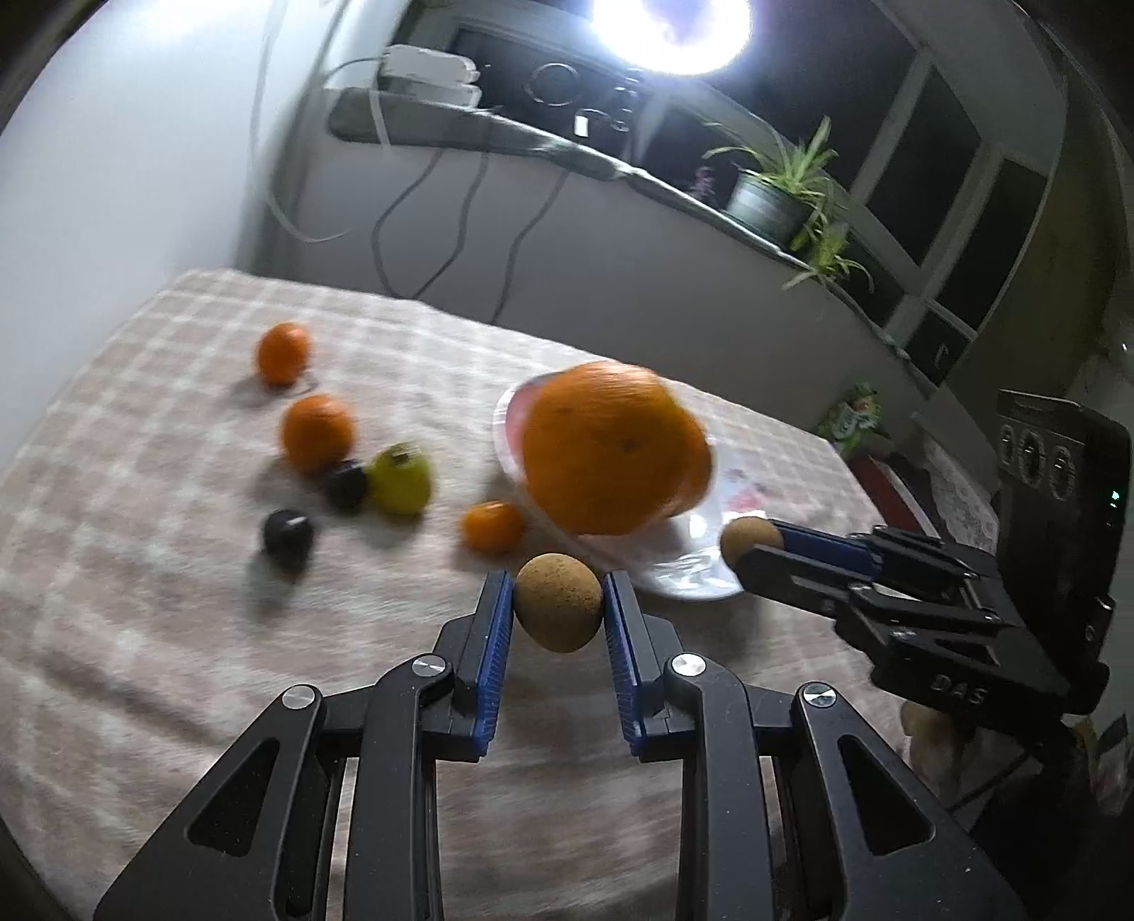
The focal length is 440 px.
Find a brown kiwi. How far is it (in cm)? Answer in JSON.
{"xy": [559, 603], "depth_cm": 11.1}
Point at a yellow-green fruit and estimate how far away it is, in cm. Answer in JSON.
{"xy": [400, 480], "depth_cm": 18.6}
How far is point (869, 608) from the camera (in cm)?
11.0
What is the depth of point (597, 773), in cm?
13.7
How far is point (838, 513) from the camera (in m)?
0.40
